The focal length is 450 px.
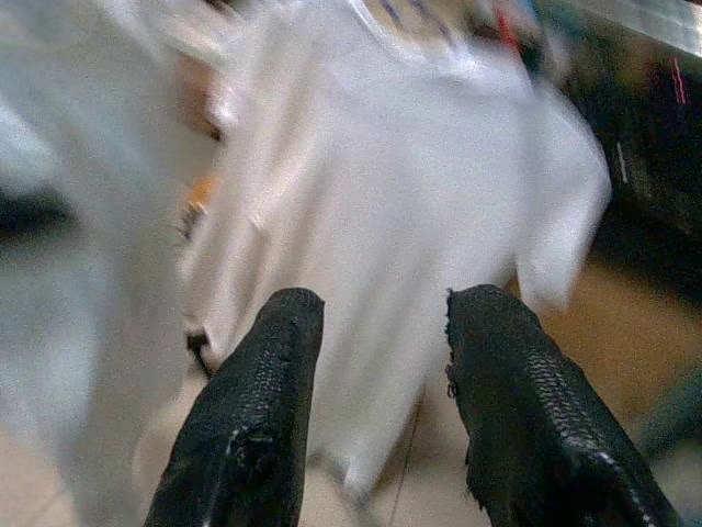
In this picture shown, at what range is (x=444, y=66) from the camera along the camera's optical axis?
1.571 ft

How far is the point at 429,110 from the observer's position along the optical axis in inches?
19.88

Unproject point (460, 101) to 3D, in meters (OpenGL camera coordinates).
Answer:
(0.123, 0.175, -0.496)

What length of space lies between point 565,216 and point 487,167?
0.12 m

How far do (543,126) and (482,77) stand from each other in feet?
0.30

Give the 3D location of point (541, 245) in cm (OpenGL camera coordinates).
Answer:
(23.8, 1.4, -54.9)

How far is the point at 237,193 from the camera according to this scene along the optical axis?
651 mm

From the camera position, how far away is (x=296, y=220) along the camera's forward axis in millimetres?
601

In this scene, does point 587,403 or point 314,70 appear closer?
point 587,403

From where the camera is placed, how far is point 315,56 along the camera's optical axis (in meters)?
0.57

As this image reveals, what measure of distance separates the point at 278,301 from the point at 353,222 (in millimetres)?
499

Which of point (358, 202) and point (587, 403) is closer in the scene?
point (587, 403)

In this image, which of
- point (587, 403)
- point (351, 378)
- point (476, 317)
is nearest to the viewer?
point (587, 403)

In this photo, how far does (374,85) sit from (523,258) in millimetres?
285

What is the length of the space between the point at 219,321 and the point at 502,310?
73.4cm

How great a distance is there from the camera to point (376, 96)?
50.9 centimetres

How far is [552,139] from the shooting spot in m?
0.50

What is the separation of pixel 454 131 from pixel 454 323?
45.7 centimetres

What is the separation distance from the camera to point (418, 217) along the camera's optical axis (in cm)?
56.3

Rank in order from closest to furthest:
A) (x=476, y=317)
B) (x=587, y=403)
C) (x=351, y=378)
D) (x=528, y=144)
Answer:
1. (x=587, y=403)
2. (x=476, y=317)
3. (x=528, y=144)
4. (x=351, y=378)

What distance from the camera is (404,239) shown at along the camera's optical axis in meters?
0.58

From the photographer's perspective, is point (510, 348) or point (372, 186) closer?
point (510, 348)

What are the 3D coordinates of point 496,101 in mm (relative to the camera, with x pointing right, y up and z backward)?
(163, 173, -491)
